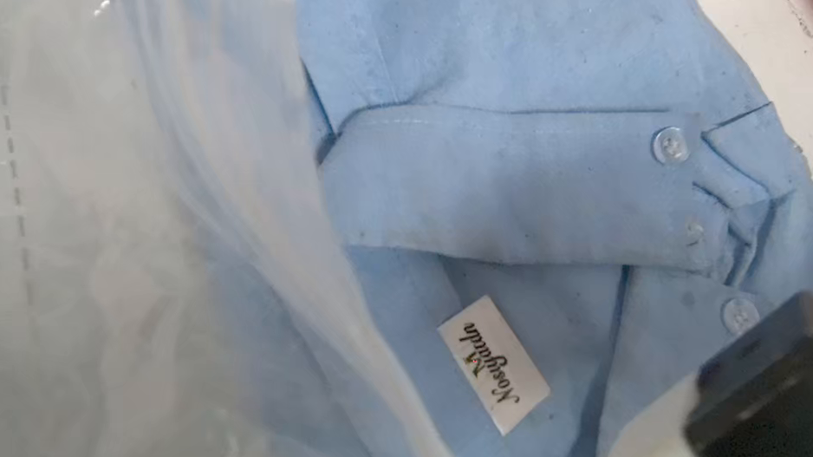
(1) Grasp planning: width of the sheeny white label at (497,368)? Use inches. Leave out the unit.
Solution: 0.7
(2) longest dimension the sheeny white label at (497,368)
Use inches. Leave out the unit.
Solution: 1.2
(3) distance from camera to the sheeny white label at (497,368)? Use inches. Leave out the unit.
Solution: 6.4
